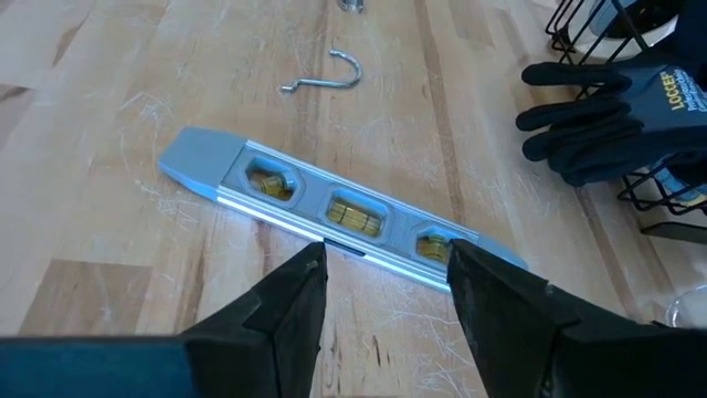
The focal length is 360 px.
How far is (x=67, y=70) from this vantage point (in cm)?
22.4

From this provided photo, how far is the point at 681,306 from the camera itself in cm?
25.4

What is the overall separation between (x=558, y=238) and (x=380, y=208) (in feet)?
0.467

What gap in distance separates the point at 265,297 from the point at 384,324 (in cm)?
14.0

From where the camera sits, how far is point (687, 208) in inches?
9.74

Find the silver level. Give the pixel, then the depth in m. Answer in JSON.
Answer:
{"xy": [344, 210], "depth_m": 0.212}

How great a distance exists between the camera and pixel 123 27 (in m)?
0.255

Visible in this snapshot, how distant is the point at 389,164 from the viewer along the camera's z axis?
0.254 meters

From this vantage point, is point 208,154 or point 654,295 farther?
point 654,295

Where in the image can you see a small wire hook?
(328, 83)

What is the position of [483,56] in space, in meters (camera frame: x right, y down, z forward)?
(0.133, -0.141, 0.360)

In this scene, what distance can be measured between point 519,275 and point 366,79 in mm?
246

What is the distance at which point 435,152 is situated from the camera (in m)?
0.273

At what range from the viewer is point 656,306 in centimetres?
24.9

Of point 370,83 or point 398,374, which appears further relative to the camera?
point 370,83

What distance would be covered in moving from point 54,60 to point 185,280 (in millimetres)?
172

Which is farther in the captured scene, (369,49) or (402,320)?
(369,49)

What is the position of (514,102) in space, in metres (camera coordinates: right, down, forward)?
(0.151, -0.088, 0.333)

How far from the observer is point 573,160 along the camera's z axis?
0.251 metres
